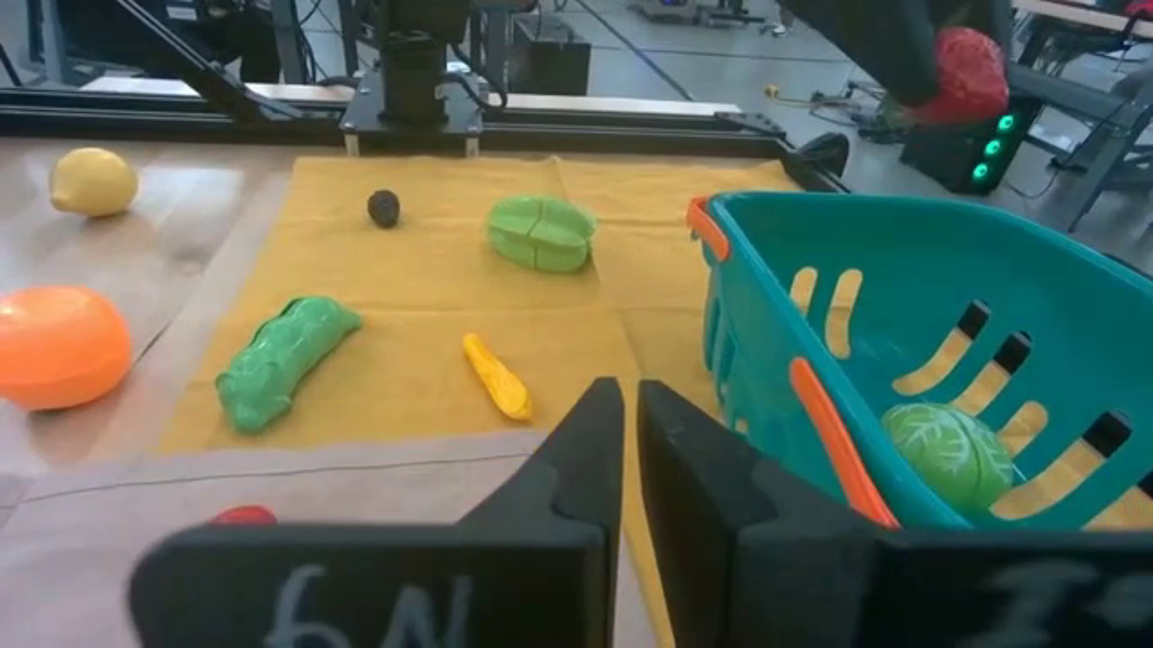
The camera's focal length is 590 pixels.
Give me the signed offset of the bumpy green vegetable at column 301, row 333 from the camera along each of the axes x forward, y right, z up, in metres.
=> (0.284, -0.132, -0.007)
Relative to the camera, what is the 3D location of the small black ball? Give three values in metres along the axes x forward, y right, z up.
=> (0.411, -0.134, 0.081)
